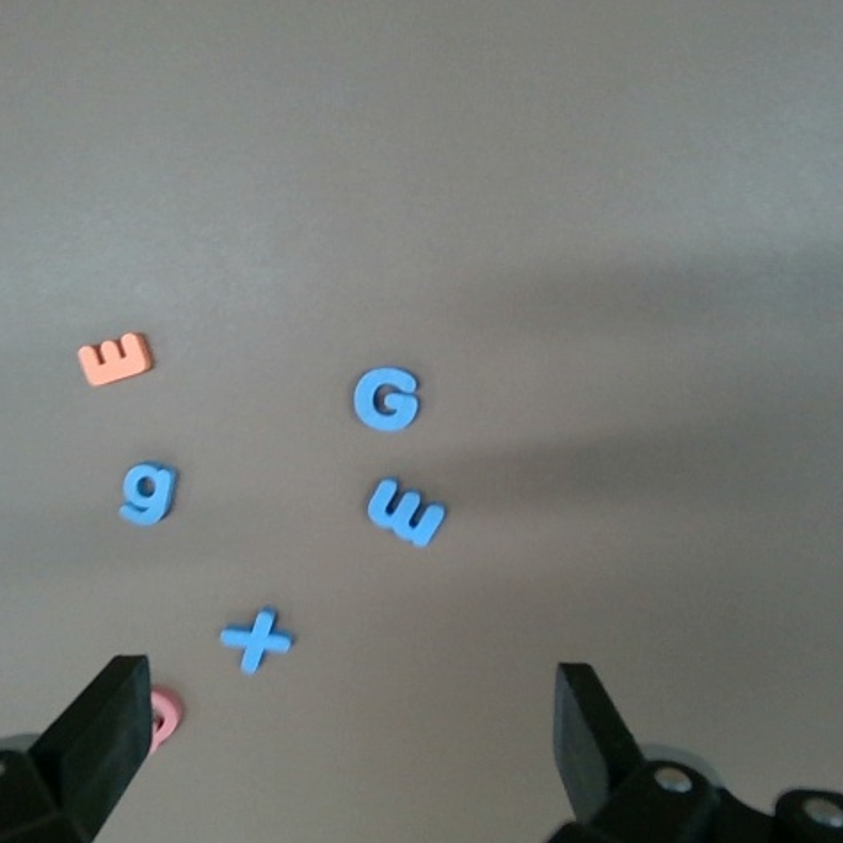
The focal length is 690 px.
Question: Down or up — which way should the gripper shift in the frame to retreat from the pink letter near (166, 717)?
Answer: up

Question: Relative to the pink letter near (166, 717), which way is the E-shape near (409, 513) in the photo: right or left?
Answer: right

Question: Regarding the picture, is the E-shape near (409, 513) down or up from the pink letter near (166, 717)?
Answer: up

